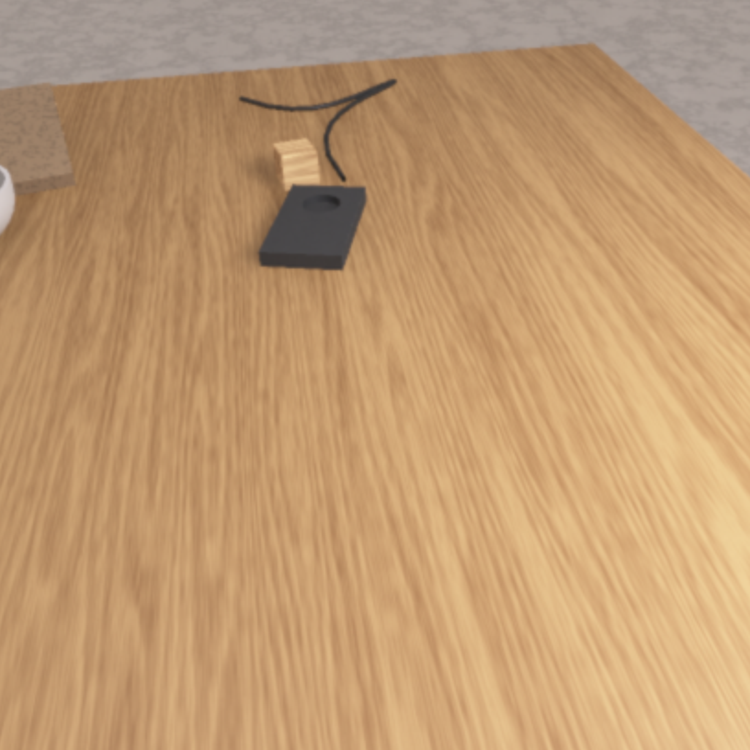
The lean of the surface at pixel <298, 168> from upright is 0 deg.
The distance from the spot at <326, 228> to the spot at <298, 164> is 9.2 cm.
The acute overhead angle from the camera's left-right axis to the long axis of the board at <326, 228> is 82 deg.
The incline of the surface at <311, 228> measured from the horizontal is 0 deg.
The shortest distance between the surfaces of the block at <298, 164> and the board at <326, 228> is 1.4 cm.
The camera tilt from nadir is 52 deg.
